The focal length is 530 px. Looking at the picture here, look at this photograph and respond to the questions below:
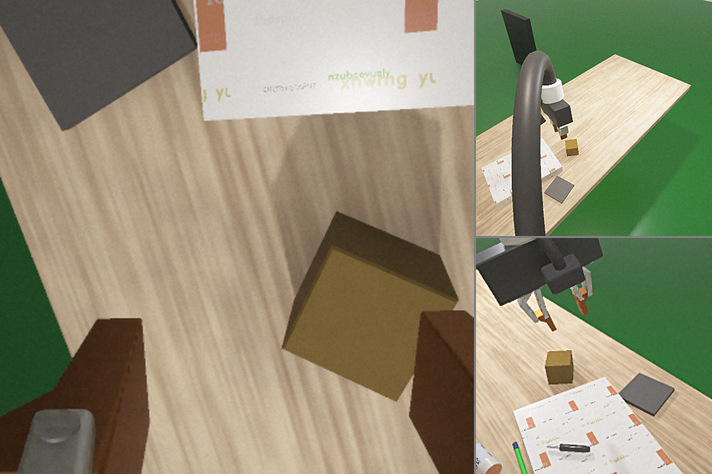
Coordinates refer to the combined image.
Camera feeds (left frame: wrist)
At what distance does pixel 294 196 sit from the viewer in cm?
22.3

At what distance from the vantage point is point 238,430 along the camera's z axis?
26.7 cm

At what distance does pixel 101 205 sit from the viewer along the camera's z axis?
244mm

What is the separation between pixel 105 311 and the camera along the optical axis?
0.860 feet

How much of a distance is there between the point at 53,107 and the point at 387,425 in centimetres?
20.8

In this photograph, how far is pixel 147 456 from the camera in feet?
0.937

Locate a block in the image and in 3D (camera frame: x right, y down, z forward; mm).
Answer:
(366, 305), at (44, 24, 184)

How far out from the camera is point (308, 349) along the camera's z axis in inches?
7.64

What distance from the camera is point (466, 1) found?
16.1cm

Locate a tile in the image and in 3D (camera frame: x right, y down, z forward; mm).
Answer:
[86,10], at (-61, -92, 210)

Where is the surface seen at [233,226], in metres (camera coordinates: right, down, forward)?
(-0.002, -0.005, 0.233)

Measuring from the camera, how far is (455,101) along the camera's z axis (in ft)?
0.560

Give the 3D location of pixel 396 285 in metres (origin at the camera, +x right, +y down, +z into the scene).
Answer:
(0.053, 0.016, 0.179)
